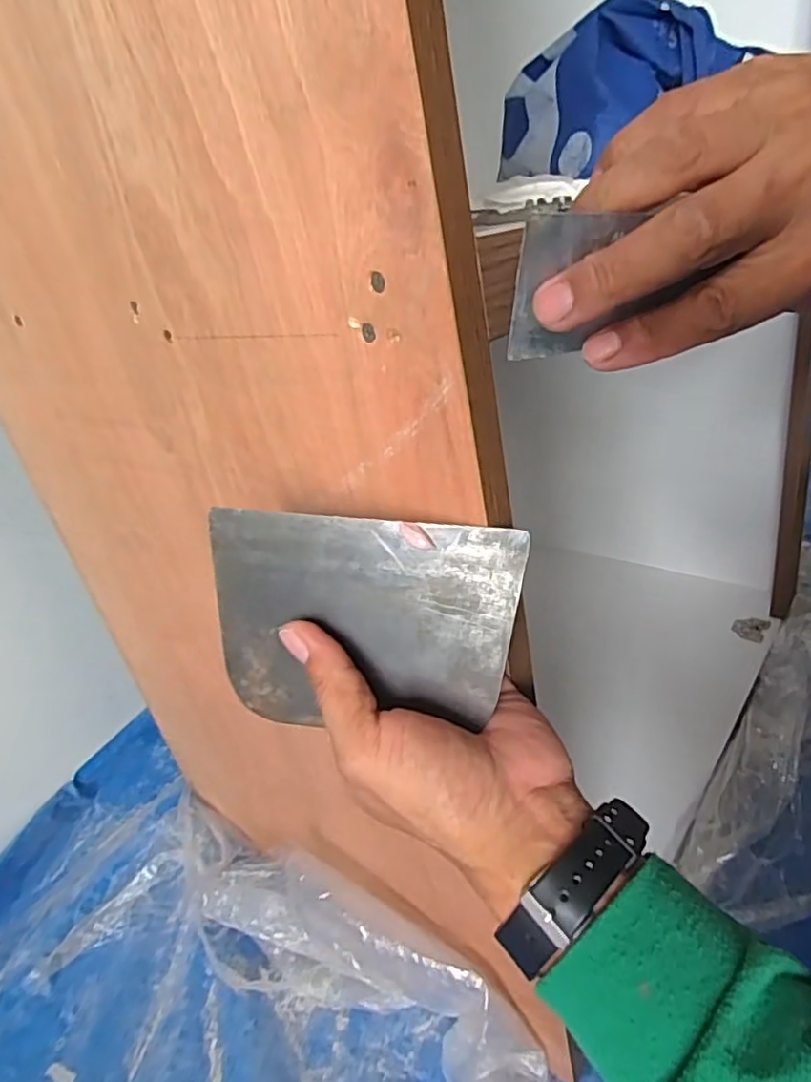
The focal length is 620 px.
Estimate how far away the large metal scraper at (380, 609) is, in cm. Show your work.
Edge pixels: (218, 610), (513, 633)
Actual span ≈ 13.5 cm
Span in the image = √((513 - 218)² + (633 - 610)²) = 296 px
Depth = focal length × actual span / span in the image = 620 × 13.5 / 296 = 28.3 cm
